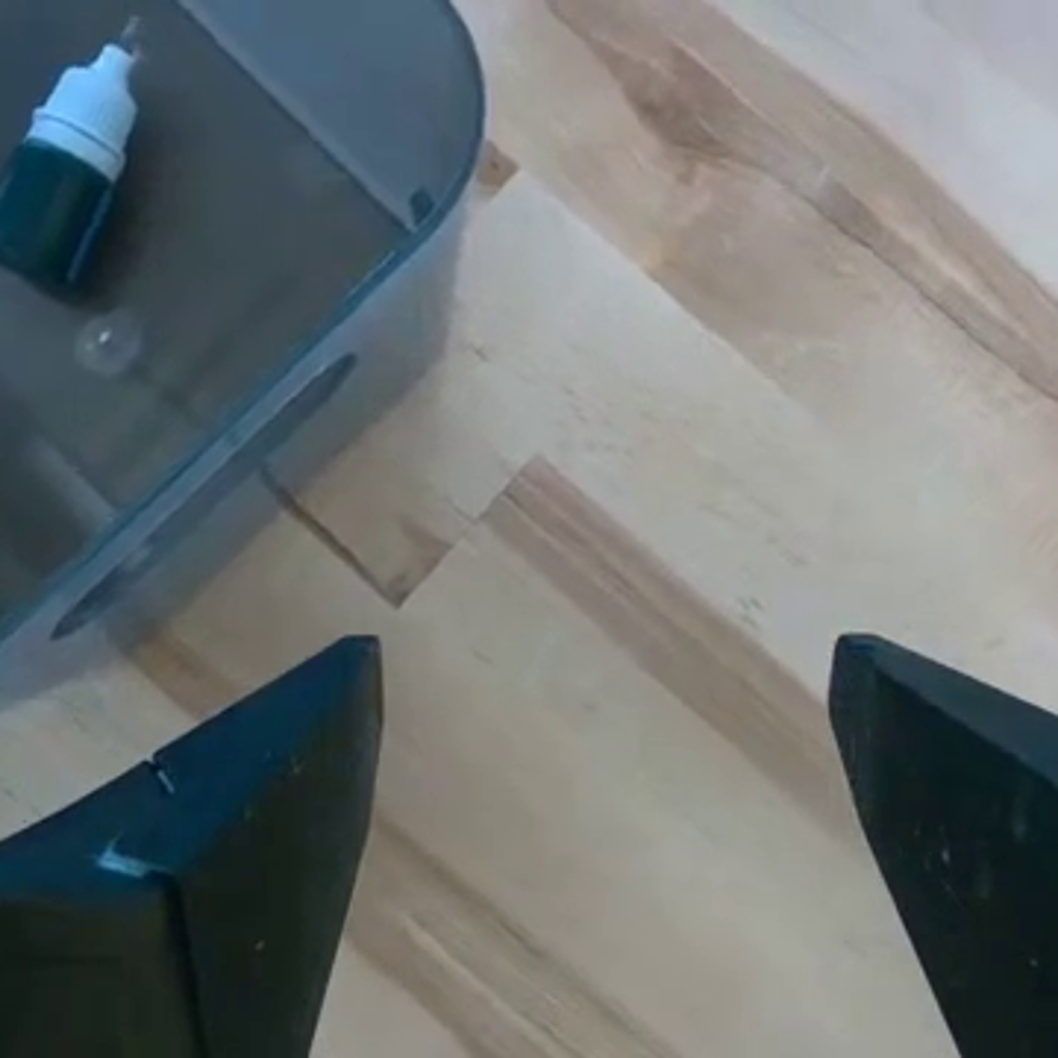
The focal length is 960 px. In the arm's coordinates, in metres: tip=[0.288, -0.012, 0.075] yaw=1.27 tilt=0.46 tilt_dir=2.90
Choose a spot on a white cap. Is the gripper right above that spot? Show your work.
White cap: pixel (83, 119)
Where the gripper would land: (605, 665)
Gap right in the image ~ -0.103 m
Gap up in the image ~ 0.107 m
Image right, in the arm's axes = (cos(yaw), sin(yaw)) = (cos(1.27), sin(1.27)) = (0.296, 0.955)
Image up, in the arm's axes = (-sin(yaw), cos(yaw)) = (-0.955, 0.296)
Move = gap right * image right + gap up * image up = -0.103 * (0.296, 0.955) + 0.107 * (-0.955, 0.296) = (-0.133, -0.067) m
Target = tip + move = (0.288, -0.012) + (-0.133, -0.067) = (0.155, -0.079) m
Distance to move = sqrt((-0.133)**2 + (-0.067)**2) = 0.149 m
Lined up (within 0.02 m)? 0.149 >= 0.02, so no
